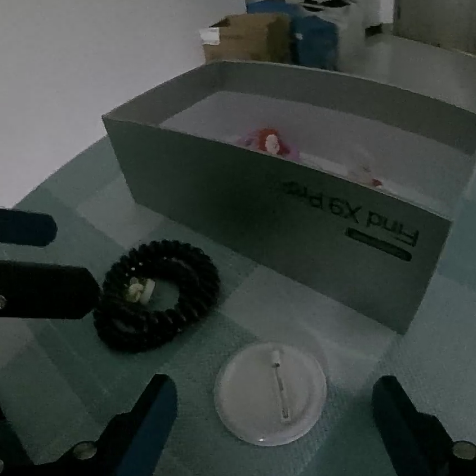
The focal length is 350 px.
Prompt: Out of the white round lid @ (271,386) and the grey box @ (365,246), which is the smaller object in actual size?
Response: the white round lid

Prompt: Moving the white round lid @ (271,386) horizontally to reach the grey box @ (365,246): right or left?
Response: right

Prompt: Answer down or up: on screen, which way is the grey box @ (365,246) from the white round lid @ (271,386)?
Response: up

